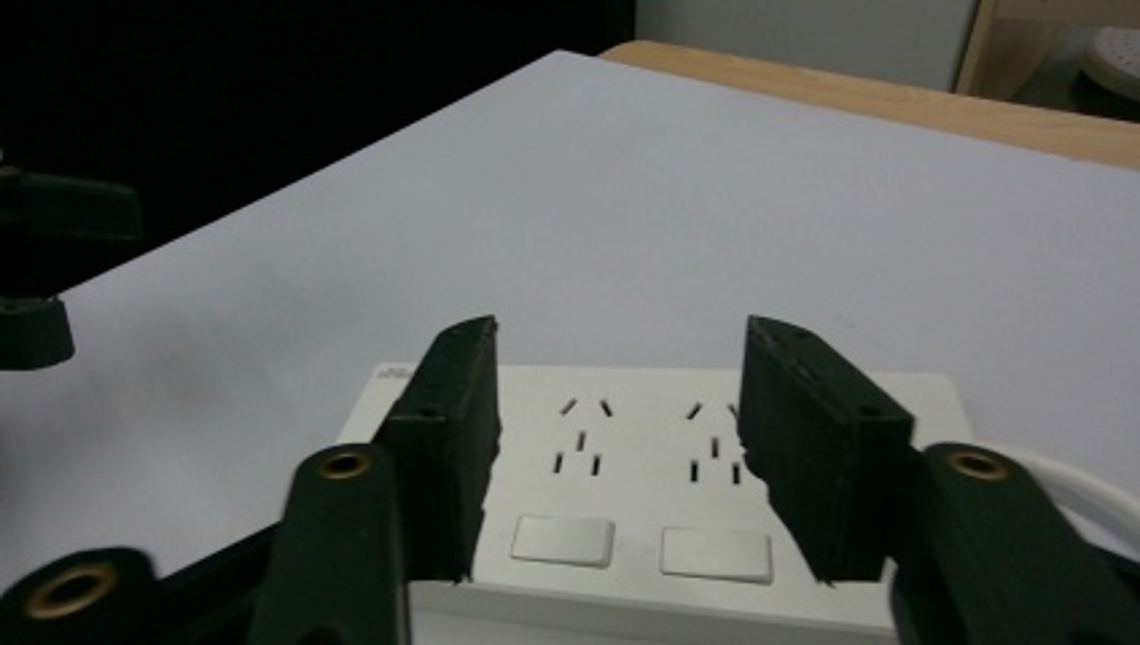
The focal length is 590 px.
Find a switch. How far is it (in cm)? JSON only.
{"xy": [563, 541], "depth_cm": 17.1}
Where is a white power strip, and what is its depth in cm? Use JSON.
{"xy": [638, 546], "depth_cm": 16.6}
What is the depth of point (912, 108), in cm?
40.3
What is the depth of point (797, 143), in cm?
35.9
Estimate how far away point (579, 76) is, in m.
0.492
